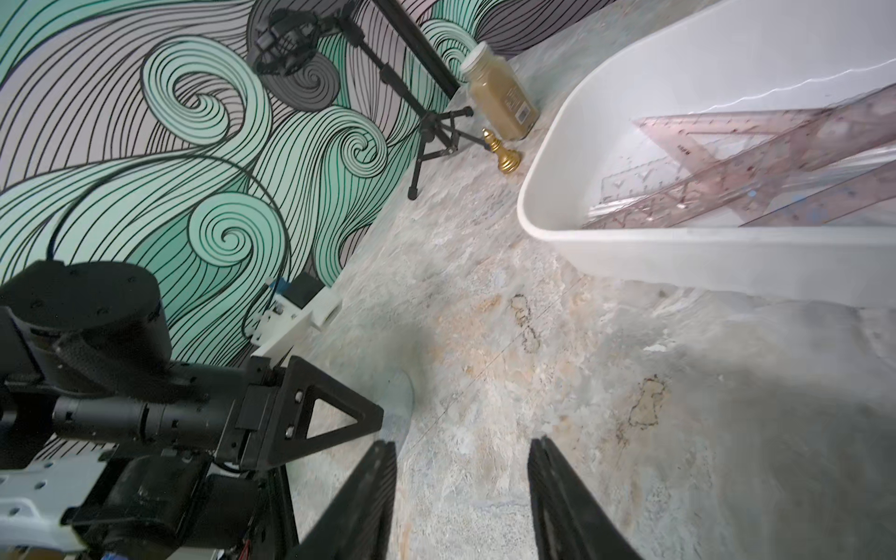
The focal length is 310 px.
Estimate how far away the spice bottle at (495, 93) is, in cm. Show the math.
Real span ≈ 5.3 cm
Edge pixels: (477, 105), (517, 80)
Span in the image = sqrt((517 - 477)^2 + (105 - 80)^2) = 47 px
Distance from the camera = focal length * real span / span in the image = 310 * 5.3 / 47 = 35.0 cm
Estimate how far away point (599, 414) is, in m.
0.176
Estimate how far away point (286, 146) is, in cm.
61.6
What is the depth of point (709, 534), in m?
0.128
